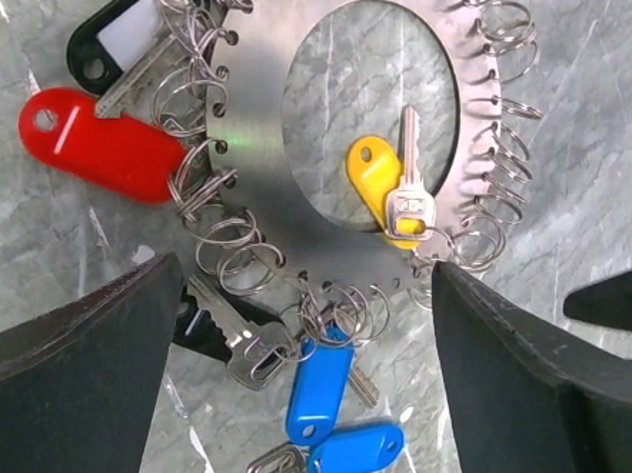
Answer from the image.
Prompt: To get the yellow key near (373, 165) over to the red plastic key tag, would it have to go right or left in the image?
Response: left

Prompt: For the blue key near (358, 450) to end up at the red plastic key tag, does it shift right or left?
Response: left

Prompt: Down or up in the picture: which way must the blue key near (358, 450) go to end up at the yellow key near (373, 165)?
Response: up

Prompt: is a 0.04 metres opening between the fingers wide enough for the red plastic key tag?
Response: yes

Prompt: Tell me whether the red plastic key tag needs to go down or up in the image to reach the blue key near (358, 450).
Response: down

